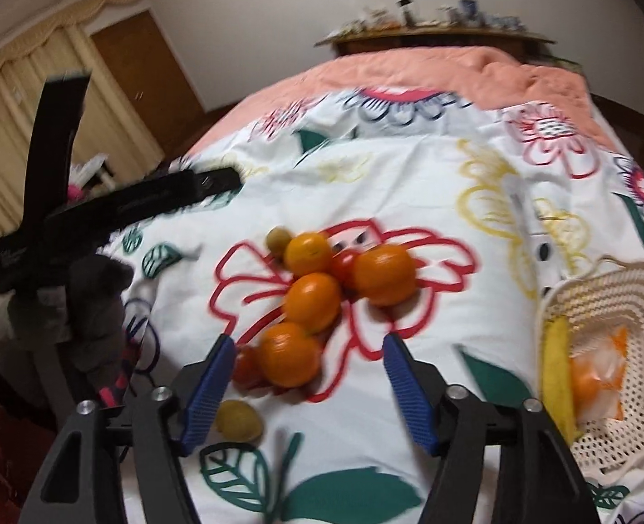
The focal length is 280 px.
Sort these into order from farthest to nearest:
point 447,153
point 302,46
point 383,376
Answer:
point 302,46, point 447,153, point 383,376

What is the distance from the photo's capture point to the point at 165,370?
0.579 ft

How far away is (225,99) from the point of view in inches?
125.78

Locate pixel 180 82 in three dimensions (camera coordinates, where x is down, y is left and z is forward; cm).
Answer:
(-246.4, 188.9, 287.4)

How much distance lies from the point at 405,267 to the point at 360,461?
108mm

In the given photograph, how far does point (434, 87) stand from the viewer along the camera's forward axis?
56.6 cm

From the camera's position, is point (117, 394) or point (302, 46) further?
point (302, 46)

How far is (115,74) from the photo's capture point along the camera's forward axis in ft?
6.577

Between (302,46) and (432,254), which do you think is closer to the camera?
(432,254)

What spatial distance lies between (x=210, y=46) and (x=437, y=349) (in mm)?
3887

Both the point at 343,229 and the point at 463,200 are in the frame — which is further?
the point at 343,229

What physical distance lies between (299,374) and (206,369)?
7.1 cm

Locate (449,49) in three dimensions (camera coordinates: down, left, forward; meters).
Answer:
(-0.861, -0.529, 0.802)

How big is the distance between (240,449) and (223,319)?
10.0cm

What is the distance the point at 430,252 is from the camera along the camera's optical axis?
0.607 ft

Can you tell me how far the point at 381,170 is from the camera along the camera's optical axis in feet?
0.868

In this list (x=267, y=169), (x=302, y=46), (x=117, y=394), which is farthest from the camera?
(x=302, y=46)

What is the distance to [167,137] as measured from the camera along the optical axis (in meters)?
2.944

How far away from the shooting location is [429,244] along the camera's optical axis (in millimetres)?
190

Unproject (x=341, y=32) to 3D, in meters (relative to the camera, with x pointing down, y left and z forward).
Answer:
(-2.149, -0.219, 1.972)

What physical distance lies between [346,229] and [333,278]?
0.059 meters

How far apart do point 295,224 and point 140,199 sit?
16.3 centimetres

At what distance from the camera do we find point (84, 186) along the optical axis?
5.259 ft
